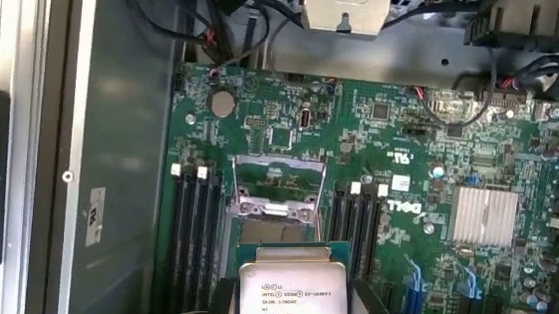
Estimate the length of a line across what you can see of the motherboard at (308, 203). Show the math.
Physical size: about 30.1 cm
Endpoints: (162, 191), (550, 225)
Size in the image = sqrt((550 - 162)^2 + (225 - 191)^2) = 389 px
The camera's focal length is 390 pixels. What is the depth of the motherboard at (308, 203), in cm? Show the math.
Depth = focal length * physical size / size in the image = 390 * 30.1 / 389 = 30.2 cm
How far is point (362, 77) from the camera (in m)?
0.31
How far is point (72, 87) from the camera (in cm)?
15.9
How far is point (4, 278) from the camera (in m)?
0.35
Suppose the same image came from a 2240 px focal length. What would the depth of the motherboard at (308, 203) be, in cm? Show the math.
Depth = focal length * physical size / size in the image = 2240 * 30.1 / 389 = 173.3 cm
